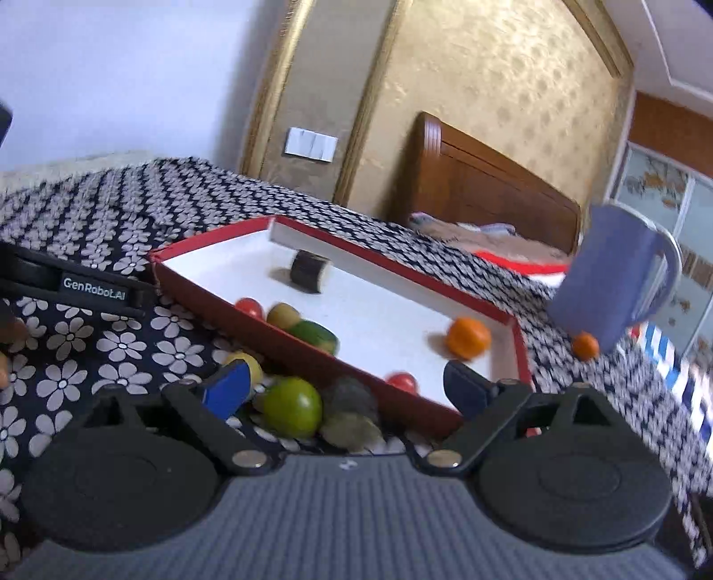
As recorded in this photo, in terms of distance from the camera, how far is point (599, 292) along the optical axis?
41.6 centimetres

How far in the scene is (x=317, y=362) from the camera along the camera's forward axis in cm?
21.1

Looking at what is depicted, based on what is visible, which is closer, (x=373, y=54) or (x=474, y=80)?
(x=373, y=54)

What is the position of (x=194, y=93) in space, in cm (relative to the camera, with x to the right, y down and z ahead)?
(-49.1, -61.1, 87.0)

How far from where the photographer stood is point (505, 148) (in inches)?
60.40

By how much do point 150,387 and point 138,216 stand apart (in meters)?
0.312

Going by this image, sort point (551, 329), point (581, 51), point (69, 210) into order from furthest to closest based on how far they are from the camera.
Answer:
point (581, 51), point (551, 329), point (69, 210)

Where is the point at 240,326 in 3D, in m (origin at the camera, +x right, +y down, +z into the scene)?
(-0.075, 0.032, 0.229)

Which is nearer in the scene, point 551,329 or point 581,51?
point 551,329

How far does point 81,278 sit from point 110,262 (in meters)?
0.180

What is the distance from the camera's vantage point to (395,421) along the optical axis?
210mm

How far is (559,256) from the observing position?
164.5 cm

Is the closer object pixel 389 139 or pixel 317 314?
pixel 317 314

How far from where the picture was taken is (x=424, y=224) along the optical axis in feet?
3.967

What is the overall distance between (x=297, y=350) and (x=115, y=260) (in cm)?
22.3

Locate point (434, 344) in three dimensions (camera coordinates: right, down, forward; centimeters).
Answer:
(8.5, 5.9, 31.0)

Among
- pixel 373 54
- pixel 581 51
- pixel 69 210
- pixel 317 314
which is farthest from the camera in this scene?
pixel 581 51

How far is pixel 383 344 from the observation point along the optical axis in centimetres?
28.7

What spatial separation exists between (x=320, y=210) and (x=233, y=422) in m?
0.517

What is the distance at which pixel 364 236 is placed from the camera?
0.560 m

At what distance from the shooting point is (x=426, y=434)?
0.672 feet

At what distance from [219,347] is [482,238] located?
1251 millimetres

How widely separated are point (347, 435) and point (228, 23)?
1179 mm
